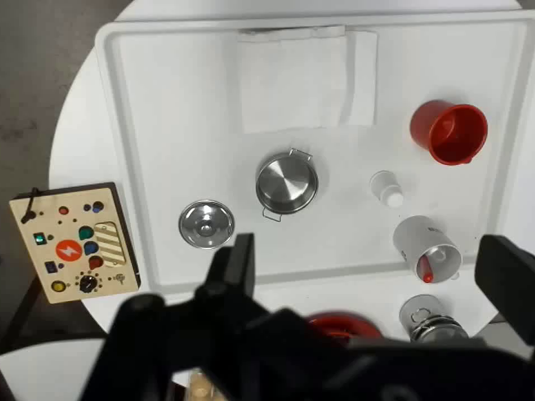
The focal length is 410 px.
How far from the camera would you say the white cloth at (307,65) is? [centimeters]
About 60cm from the camera.
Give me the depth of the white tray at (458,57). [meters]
It's about 0.63m away.
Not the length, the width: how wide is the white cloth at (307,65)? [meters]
0.20m or so.
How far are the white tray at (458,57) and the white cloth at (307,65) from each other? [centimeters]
They're about 24cm apart.
